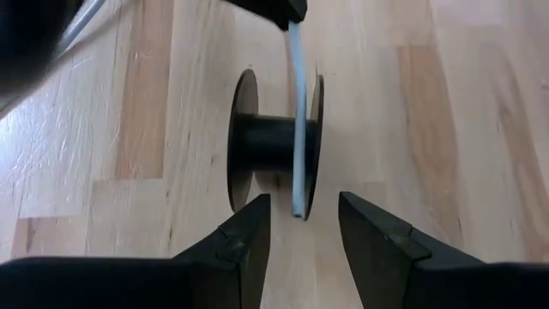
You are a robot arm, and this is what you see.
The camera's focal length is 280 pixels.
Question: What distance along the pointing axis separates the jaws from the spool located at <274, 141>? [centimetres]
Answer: 2.7

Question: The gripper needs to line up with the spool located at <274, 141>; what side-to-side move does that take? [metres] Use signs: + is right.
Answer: -0.011

